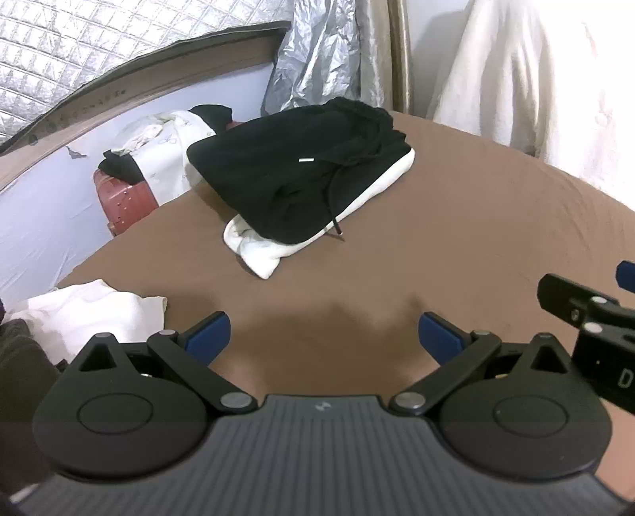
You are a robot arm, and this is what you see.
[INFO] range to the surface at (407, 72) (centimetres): 102.3
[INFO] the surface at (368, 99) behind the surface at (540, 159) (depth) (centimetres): 47.1
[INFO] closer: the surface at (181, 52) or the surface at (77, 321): surface at (77, 321)
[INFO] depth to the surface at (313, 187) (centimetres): 40.4
